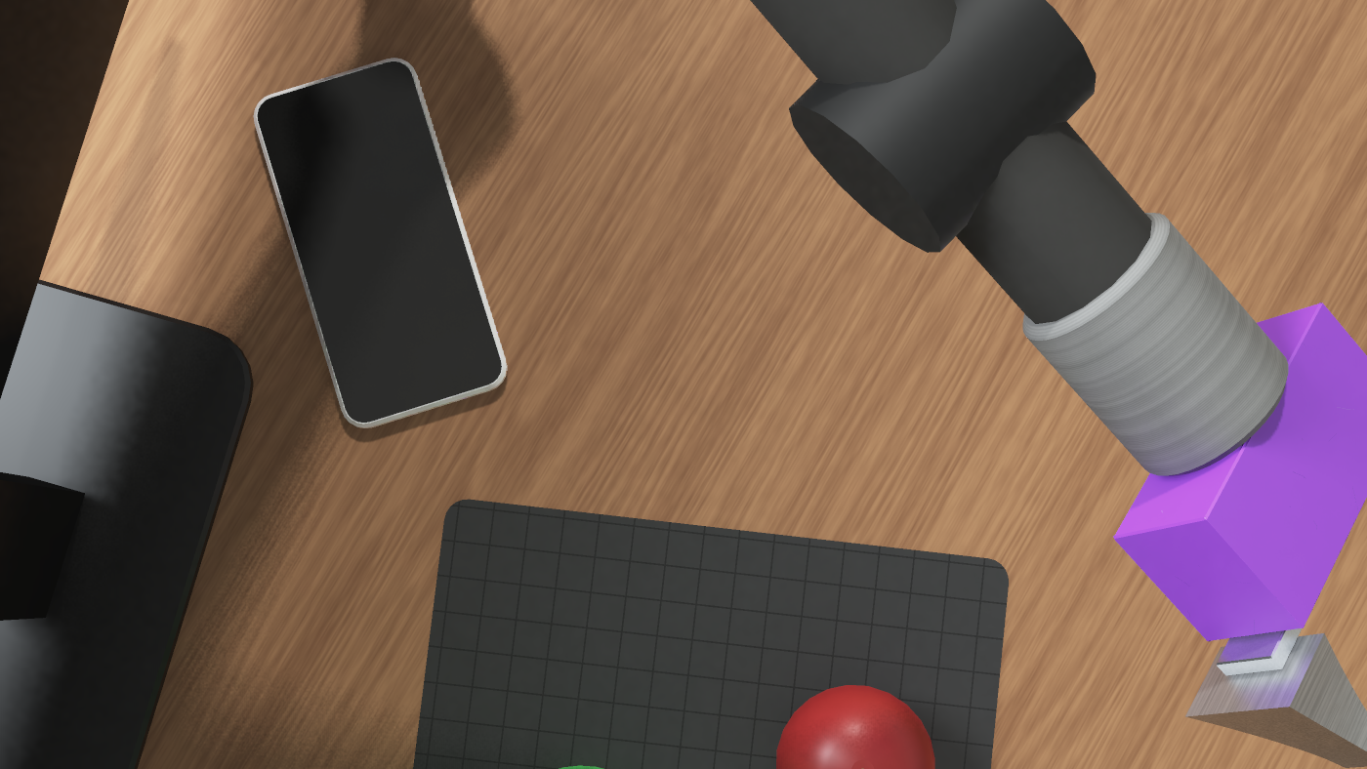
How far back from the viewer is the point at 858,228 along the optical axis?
0.883 metres

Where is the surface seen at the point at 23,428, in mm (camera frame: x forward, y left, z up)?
(859, 282, -19)

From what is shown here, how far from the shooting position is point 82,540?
85.5 centimetres

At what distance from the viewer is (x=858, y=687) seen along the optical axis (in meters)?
0.828

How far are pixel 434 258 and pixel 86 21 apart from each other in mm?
178

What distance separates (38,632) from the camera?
33.49 inches

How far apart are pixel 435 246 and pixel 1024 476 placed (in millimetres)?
275

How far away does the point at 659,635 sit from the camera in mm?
864

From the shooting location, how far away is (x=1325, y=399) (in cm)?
62.6

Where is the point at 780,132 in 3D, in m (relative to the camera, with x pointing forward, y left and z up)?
(0.887, -0.043, 0.112)

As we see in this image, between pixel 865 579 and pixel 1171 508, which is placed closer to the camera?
pixel 1171 508

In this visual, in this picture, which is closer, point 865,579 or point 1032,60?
point 1032,60

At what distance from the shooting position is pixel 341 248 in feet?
2.856

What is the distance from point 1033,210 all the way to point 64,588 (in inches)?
18.70

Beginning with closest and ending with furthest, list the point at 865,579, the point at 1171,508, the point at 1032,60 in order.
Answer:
1. the point at 1032,60
2. the point at 1171,508
3. the point at 865,579

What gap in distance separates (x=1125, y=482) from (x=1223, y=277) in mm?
101

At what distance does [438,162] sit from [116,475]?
7.59 inches

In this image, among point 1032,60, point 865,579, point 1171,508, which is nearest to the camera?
point 1032,60

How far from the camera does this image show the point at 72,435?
0.859 metres

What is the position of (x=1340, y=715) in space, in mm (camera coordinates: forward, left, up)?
(608, -199, -100)

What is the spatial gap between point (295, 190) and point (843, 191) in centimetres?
23.9

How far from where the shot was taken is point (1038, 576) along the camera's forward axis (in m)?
0.870

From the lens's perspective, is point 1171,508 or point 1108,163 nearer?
point 1171,508
